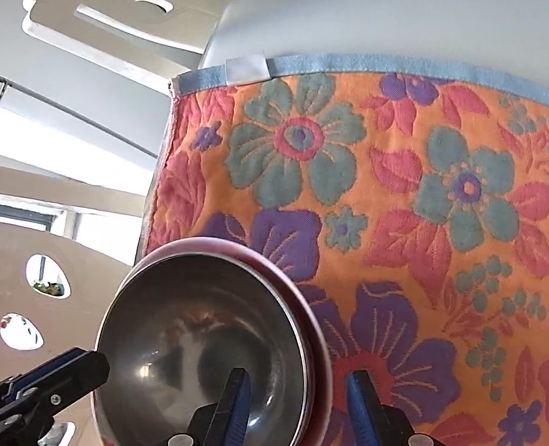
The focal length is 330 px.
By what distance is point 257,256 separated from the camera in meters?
0.145

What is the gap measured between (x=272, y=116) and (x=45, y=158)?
0.941m

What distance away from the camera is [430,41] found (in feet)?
0.702

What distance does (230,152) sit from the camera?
234 millimetres

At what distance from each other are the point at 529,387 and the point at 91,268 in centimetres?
38.4

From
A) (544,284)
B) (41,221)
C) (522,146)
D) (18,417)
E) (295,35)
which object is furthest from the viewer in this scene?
(41,221)

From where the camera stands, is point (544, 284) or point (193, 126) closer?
point (544, 284)

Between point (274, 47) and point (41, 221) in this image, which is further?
point (41, 221)

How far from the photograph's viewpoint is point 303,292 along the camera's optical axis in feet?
0.644

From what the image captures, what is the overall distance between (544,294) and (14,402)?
0.277 metres

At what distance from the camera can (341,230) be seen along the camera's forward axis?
0.645ft

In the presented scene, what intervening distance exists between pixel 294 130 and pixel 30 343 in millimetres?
305

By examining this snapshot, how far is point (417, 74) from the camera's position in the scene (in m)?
0.208

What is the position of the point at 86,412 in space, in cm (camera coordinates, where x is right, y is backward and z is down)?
(-20.9, -27.7, 19.1)

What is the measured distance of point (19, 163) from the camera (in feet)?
2.744

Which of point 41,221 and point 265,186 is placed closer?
point 265,186

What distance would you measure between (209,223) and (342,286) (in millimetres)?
98

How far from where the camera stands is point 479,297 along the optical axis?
0.160 meters

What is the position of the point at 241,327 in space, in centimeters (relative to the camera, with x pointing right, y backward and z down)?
(-1.7, -16.3, 5.2)

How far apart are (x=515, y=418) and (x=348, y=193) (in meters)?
0.173

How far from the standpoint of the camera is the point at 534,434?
12.4cm

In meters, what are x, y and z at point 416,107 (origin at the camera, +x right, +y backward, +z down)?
(0.091, -0.200, -0.081)

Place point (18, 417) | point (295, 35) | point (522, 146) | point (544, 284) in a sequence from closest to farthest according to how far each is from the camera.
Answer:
point (18, 417) → point (544, 284) → point (522, 146) → point (295, 35)
